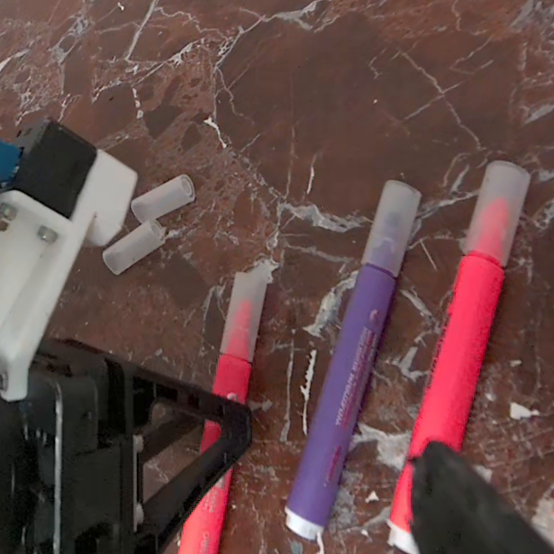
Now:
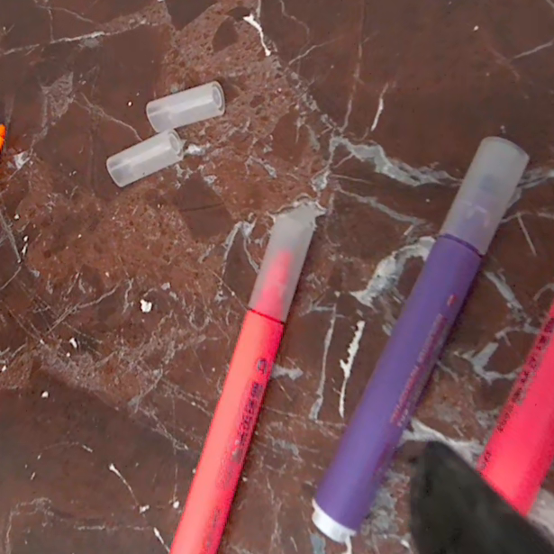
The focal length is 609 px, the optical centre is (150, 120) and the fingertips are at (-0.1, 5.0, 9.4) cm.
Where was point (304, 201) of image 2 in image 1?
[261, 260]
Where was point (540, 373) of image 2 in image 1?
[441, 362]
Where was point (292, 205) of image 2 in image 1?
[253, 265]
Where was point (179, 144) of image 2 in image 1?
[161, 230]
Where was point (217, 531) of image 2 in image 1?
out of view
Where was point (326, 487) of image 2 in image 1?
[294, 496]
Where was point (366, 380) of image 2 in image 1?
[317, 397]
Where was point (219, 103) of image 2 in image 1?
[190, 191]
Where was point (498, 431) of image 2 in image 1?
[419, 418]
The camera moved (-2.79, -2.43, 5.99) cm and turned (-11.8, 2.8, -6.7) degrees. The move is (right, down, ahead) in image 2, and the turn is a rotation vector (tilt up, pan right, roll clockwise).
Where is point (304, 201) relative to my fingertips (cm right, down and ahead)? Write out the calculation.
Same point in image 1: (261, 260)
Lens distortion: small
Corrected for the turn = (261, 260) rotated by (11.8, -2.8, 6.7) degrees = (219, 142)
Parallax in x = 219 - 304 = -85 px
Pixels from centre = 219 - 150 = 69 px
Depth = (focal length * move right - pixels from centre * move ahead) / parallax = (609 * (-2.79) - 69 * 5.99) / (-85) = (-1699.11 - 413.31) / (-85) = -2112.42 / (-85) = 24.9 cm
Right of the camera ≈ 6.3 cm
Down from the camera ≈ 3.1 cm
From the fingertips = (right, down, depth) - fingertips = (6.3, 3.1, 24.9) - (-0.1, 5.0, 9.4) = (6.4, -1.9, 15.5) cm
Between the fingers? no
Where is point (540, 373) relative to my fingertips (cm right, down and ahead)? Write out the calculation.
Same point in image 1: (441, 362)
Lens distortion: small
Corrected for the turn = (441, 362) rotated by (11.8, -2.8, 6.7) degrees = (368, 250)
Parallax in x = 368 - 540 = -172 px
Pixels from centre = 368 - 150 = 218 px
Depth = (focal length * move right - pixels from centre * move ahead) / parallax = (609 * (-2.79) - 218 * 5.99) / (-172) = (-1699.11 - 1305.82) / (-172) = -3004.93 / (-172) = 17.5 cm
Right of the camera ≈ 11.2 cm
Down from the camera ≈ 6.8 cm
From the fingertips = (right, down, depth) - fingertips = (11.2, 6.8, 17.5) - (-0.1, 5.0, 9.4) = (11.3, 1.8, 8.1) cm
Between the fingers? no
